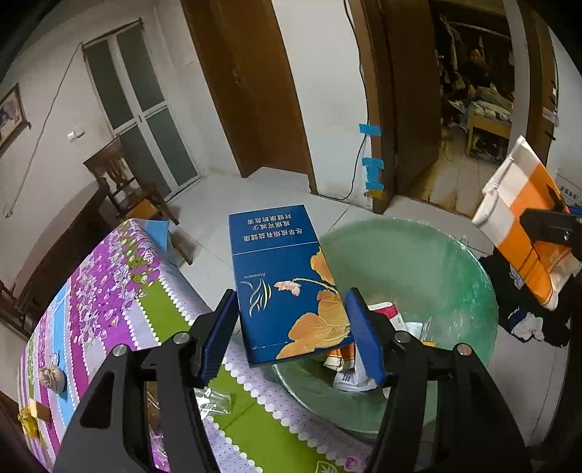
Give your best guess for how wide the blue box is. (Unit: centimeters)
5.3 centimetres
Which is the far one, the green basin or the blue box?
The green basin
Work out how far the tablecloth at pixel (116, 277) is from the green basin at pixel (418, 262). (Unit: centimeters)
47.0 centimetres
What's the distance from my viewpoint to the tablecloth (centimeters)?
29.1 centimetres
